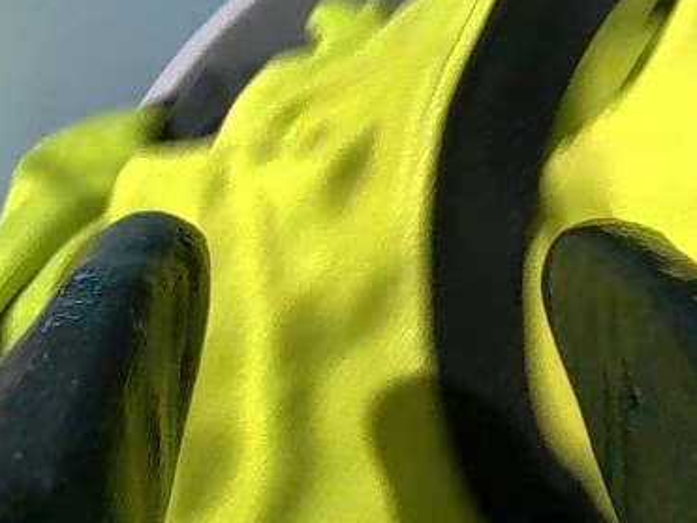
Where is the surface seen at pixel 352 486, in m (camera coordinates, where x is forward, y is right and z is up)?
(0.136, 0.001, -0.039)

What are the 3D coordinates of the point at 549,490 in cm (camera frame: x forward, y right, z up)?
(12.1, 3.1, -3.5)

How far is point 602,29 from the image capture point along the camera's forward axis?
0.505ft

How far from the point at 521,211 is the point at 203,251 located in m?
0.067

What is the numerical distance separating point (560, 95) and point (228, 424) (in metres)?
0.091

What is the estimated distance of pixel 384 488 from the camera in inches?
5.28

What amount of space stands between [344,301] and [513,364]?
3.5 cm

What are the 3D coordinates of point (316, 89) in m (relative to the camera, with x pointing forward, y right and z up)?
(0.189, -0.008, 0.043)

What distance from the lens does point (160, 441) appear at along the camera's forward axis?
0.260 ft

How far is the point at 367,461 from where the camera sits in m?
0.137

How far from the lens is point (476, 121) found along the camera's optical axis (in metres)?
0.150

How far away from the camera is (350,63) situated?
0.618 ft

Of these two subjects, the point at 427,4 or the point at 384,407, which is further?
the point at 427,4

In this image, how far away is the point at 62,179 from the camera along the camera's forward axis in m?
0.250

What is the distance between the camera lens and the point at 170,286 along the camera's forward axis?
0.083 meters

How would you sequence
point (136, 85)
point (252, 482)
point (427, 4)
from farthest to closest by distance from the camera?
point (136, 85) > point (427, 4) > point (252, 482)

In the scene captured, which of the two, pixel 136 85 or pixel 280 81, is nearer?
pixel 280 81

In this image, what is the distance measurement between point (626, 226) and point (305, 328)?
0.070m

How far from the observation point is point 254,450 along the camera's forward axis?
141 mm

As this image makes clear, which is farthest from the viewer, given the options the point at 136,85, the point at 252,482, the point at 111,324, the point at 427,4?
the point at 136,85

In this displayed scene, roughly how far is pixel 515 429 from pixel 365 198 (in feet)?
0.184

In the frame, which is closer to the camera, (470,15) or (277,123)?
(470,15)

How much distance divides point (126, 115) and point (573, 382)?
21.0 centimetres
